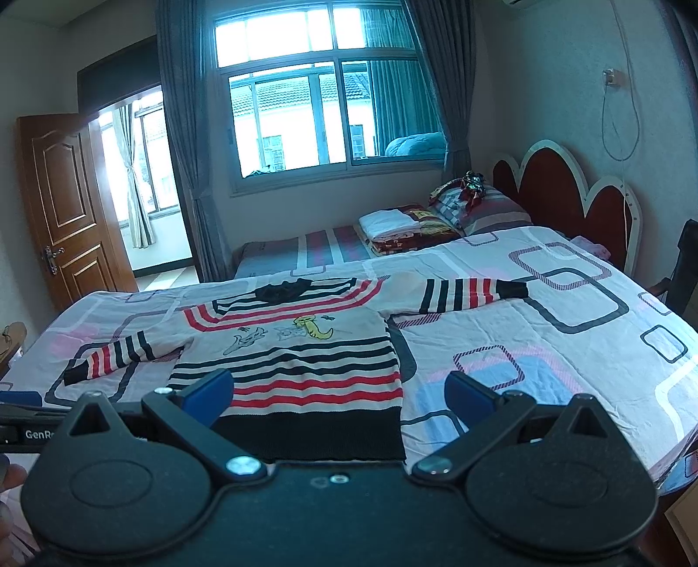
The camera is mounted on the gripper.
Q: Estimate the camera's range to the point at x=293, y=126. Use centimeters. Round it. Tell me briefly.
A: About 216 cm from the camera.
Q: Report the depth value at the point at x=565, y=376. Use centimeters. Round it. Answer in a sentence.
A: It's roughly 43 cm from the lens.
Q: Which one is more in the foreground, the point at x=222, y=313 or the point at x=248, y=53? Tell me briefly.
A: Going with the point at x=222, y=313.
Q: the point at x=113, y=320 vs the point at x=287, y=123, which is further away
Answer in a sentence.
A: The more distant is the point at x=287, y=123.
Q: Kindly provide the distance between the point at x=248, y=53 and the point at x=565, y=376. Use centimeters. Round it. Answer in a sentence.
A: They're about 251 cm apart.
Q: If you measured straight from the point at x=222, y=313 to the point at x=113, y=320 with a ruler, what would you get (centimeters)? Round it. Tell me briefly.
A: Best guess: 37 cm.
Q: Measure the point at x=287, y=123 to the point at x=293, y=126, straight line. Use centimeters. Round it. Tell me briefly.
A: Roughly 5 cm in a straight line.
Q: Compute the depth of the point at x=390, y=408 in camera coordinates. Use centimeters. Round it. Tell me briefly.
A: Close to 44 cm.
